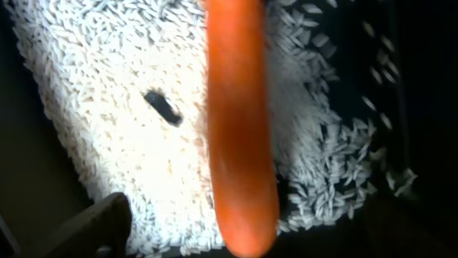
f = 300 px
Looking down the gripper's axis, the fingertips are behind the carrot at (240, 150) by 0.9 in.
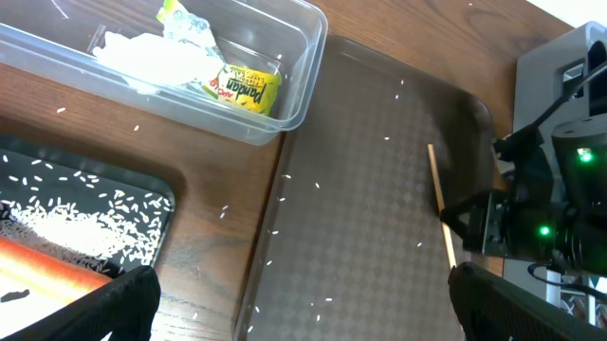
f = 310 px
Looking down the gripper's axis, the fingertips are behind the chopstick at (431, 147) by 12.7 in.
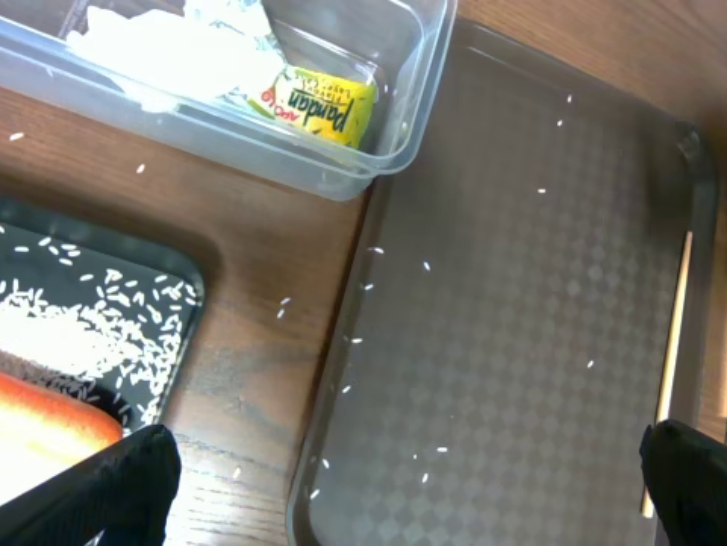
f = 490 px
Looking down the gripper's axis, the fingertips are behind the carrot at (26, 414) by 4.7 in.
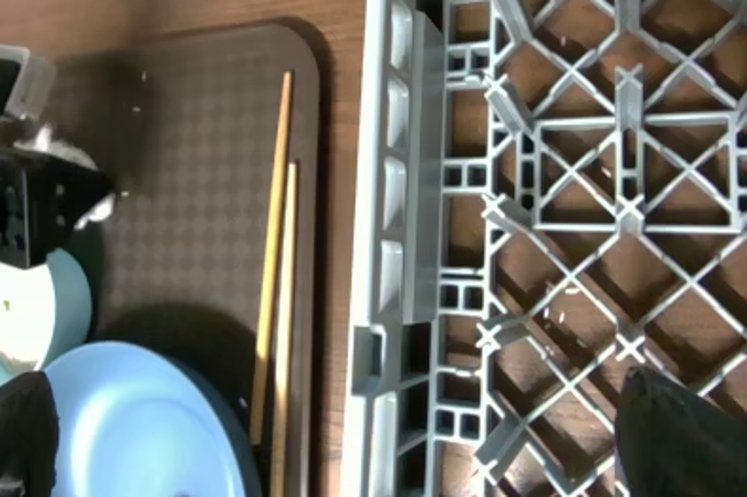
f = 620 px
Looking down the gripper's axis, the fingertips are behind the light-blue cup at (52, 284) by 11.3 in.
